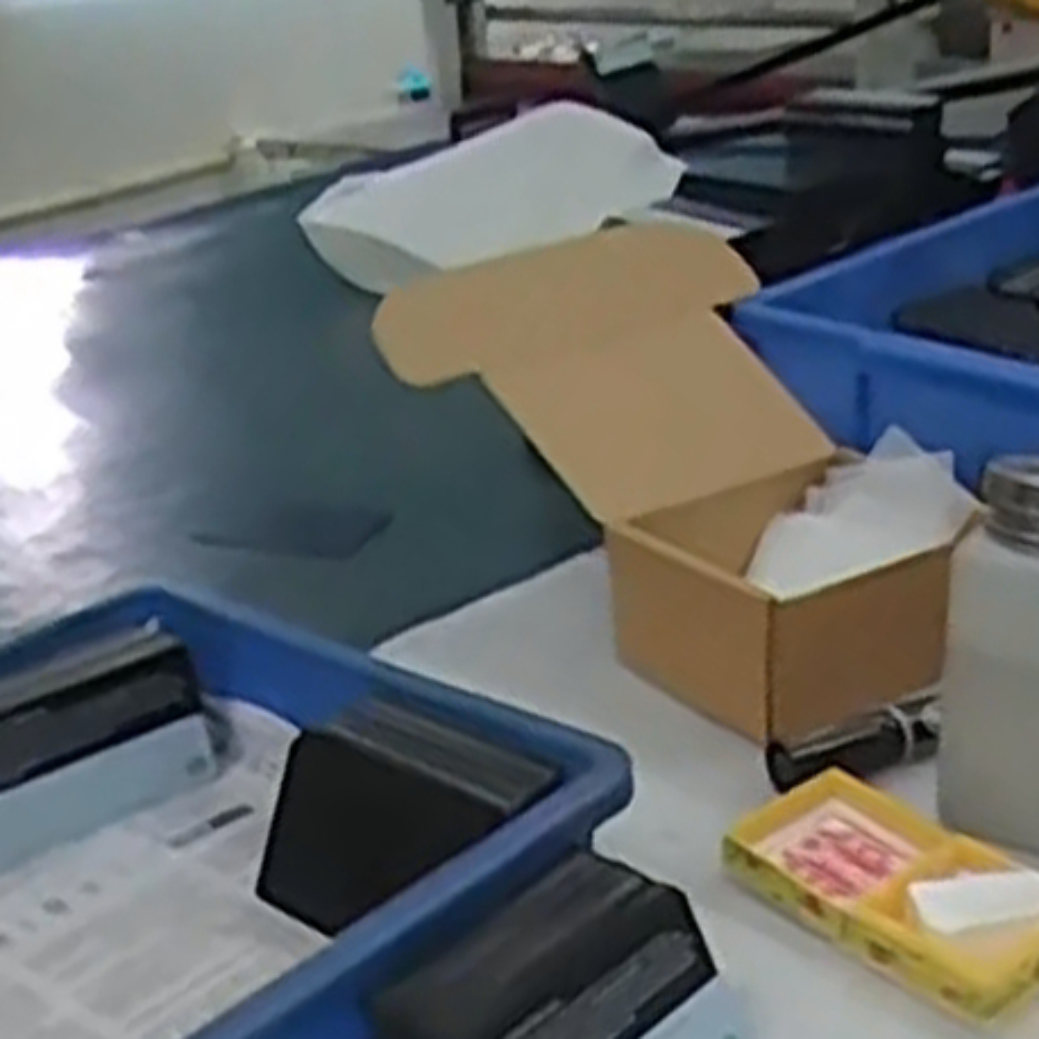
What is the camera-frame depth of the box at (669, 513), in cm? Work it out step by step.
Edge pixels: (505, 256), (891, 704)
Actual size across the view ≈ 24.3 cm
Apparent size = √((891 − 505)² + (704 − 256)²) = 591 px
Focal length ≈ 1790 px
Distance from the camera = focal length × actual size ÷ apparent size = 1790 × 24.3 ÷ 591 = 73.6 cm
